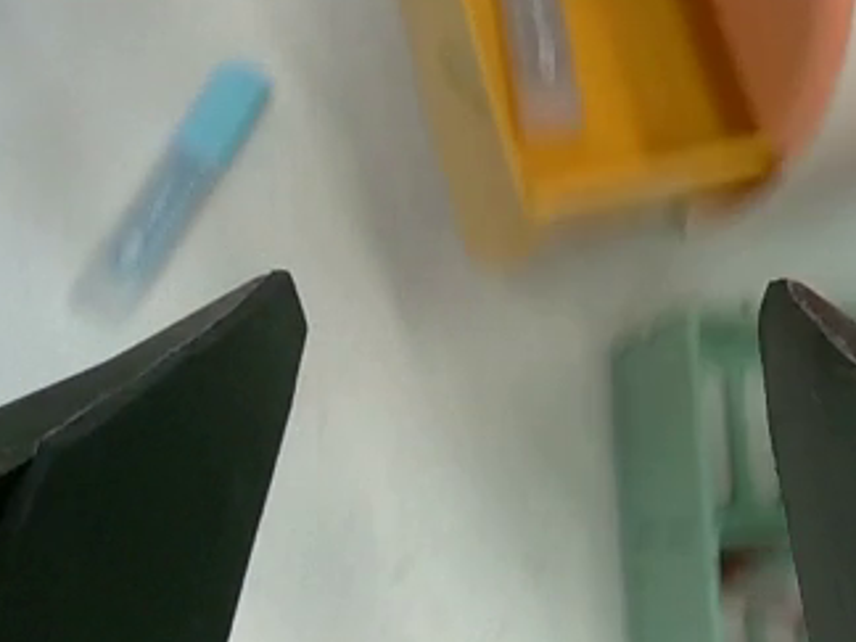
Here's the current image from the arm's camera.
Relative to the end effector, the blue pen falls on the left.
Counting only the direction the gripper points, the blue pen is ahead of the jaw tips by 20.3 cm.
